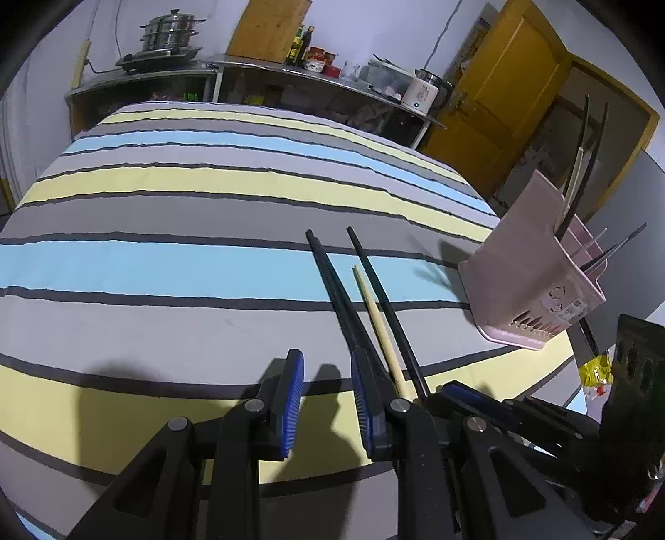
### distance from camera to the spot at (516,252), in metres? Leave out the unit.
0.178

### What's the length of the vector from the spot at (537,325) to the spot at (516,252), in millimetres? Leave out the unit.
84

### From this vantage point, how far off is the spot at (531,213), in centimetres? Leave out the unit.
16.1

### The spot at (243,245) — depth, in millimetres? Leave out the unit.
169

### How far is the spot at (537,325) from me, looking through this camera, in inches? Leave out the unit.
7.5

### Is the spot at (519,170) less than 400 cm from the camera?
yes

